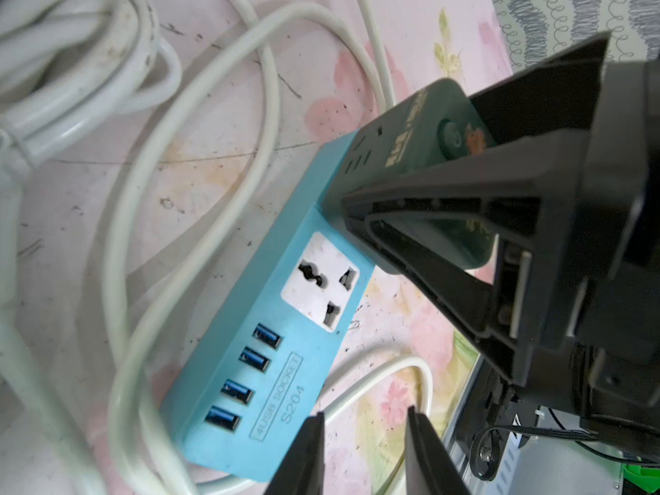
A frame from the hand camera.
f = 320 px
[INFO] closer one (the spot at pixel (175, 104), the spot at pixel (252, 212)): the spot at pixel (175, 104)
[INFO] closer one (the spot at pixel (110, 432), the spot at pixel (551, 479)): the spot at pixel (110, 432)
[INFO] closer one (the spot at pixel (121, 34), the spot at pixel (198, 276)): the spot at pixel (121, 34)
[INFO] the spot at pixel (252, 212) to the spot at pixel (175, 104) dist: 5.3 centimeters
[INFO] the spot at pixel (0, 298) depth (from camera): 10.2 centimeters
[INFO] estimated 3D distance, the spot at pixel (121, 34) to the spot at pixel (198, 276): 8.6 centimeters
